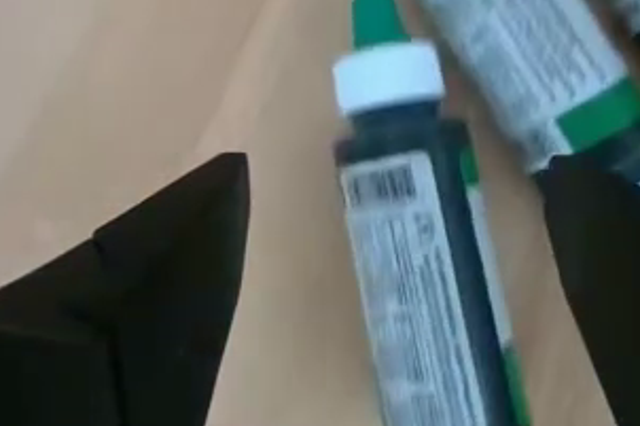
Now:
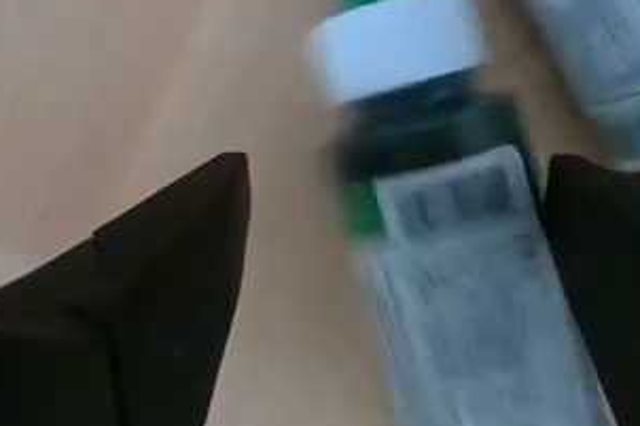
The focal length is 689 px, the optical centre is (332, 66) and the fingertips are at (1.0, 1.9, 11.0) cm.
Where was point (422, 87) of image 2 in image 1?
[402, 107]
